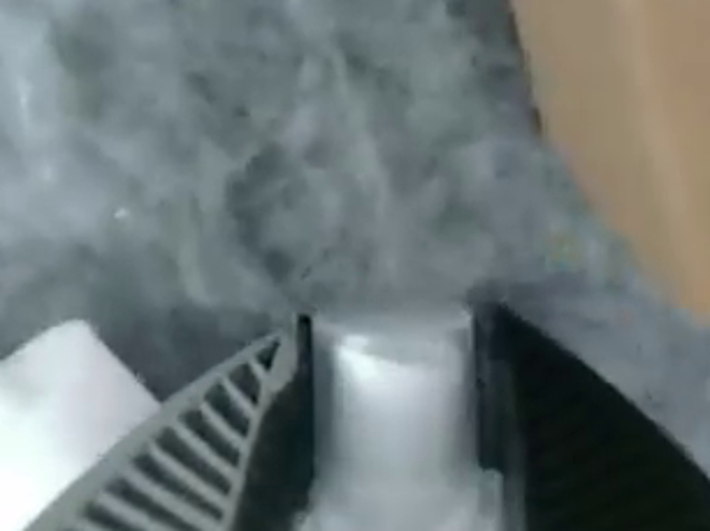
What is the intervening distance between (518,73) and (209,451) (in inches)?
1.92

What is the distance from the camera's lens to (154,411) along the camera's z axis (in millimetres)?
109

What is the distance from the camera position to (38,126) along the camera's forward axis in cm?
11.0

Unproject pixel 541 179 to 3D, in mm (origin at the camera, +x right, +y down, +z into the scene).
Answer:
(20, -9, 109)

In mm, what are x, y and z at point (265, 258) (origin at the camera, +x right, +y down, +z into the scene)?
(-10, -1, 113)

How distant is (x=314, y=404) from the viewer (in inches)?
4.66

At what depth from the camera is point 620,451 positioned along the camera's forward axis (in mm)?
102

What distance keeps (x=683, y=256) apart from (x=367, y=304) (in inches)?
2.39

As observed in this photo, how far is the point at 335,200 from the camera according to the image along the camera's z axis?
0.111 m

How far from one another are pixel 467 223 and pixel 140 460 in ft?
0.133

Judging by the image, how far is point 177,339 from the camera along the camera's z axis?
0.381 feet

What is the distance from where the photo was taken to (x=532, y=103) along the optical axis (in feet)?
0.350

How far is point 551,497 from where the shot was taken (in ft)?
0.321

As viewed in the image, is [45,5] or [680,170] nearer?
[680,170]

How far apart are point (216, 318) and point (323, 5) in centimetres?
3.6

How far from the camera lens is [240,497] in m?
0.100

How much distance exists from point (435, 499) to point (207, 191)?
0.042 meters

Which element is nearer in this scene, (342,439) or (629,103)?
(629,103)

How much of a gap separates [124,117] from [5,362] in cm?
2.7

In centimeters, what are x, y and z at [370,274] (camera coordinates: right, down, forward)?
(0.2, 0.1, 11.3)
